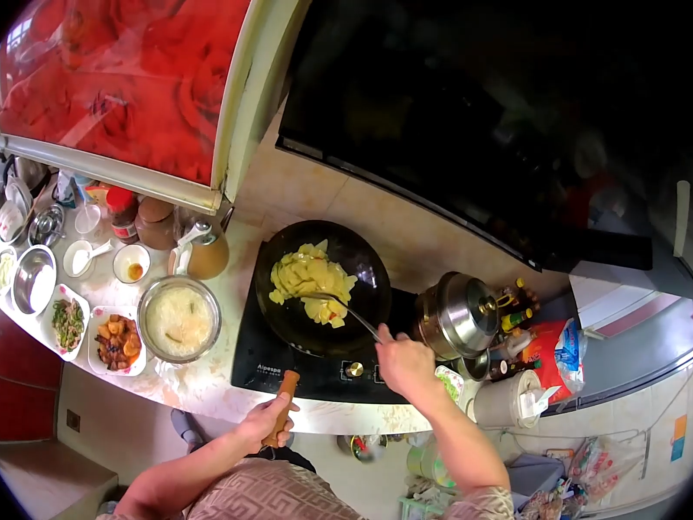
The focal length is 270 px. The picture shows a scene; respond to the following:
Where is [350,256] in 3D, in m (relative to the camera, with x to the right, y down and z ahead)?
(0.009, -0.007, 0.642)

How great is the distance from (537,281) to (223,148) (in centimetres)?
115.3

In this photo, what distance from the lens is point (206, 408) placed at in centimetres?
48.7

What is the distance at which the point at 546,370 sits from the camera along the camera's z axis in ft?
2.111

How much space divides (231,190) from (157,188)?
74mm

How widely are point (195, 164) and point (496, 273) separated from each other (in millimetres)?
988

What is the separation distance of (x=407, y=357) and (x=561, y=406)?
770 millimetres

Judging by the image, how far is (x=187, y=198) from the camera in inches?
7.91

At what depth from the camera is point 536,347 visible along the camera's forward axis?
72.2 cm

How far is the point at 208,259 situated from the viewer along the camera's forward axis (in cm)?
59.2

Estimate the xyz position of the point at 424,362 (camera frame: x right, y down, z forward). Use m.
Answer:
(0.117, 0.155, 0.369)

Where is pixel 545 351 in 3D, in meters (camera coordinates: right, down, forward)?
(0.664, 0.305, 0.665)

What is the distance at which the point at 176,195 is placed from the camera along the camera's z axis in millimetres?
198

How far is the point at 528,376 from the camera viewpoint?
25.77 inches

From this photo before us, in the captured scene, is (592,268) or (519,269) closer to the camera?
(592,268)

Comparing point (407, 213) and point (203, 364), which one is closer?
point (203, 364)

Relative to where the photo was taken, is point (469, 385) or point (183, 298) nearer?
point (183, 298)

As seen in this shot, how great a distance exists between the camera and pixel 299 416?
0.584m

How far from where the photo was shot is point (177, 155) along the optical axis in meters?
0.157

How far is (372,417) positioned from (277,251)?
0.510 m

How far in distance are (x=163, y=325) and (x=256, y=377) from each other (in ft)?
0.829
